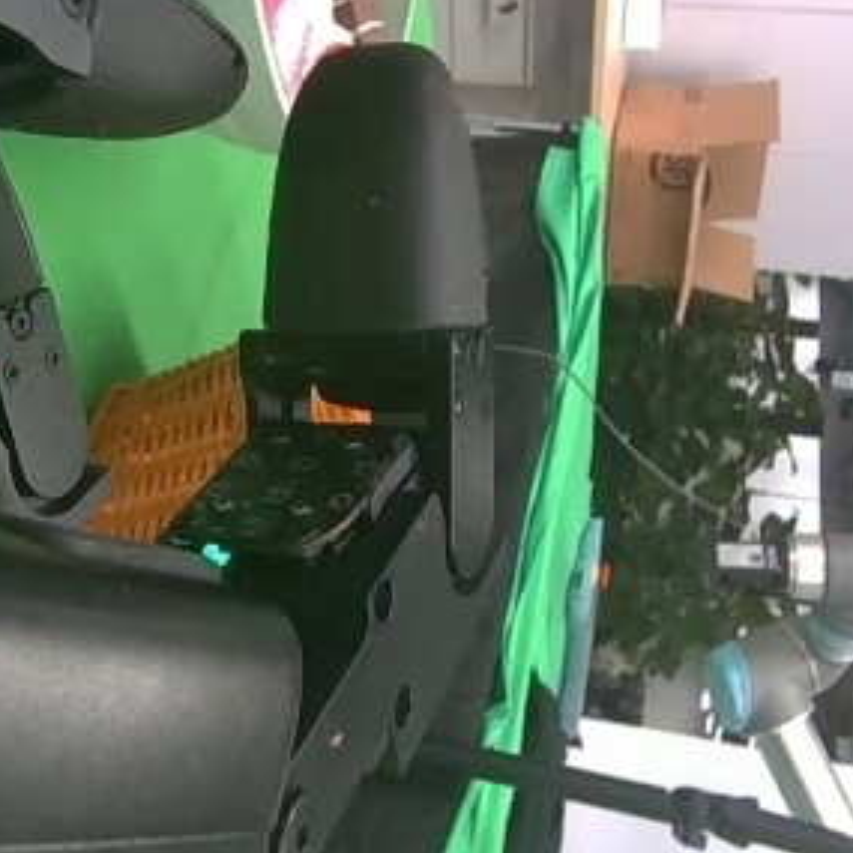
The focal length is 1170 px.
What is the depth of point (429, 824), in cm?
90.9
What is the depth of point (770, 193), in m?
2.934
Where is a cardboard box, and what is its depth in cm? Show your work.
Location: (683, 145)
Edge pixels: (688, 301), (695, 88)
Span in the image = sqrt((695 - 688)^2 + (301 - 88)^2) = 213 px
Actual span ≈ 49.1 cm
Distance = focal length * actual span / span in the image = 1170 * 49.1 / 213 = 269.7 cm
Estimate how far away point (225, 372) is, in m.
0.407
